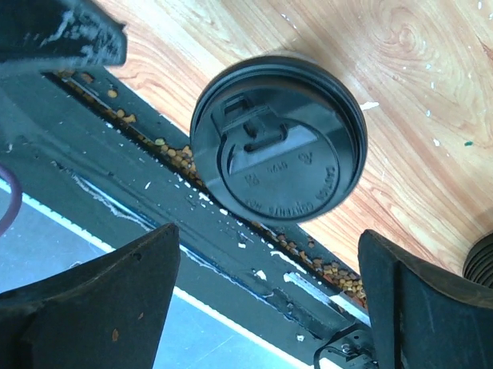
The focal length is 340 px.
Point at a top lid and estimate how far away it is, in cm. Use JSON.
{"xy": [279, 141], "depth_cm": 16.2}
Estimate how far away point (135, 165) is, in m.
0.298
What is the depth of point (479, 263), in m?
0.302
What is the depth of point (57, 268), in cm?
36.9
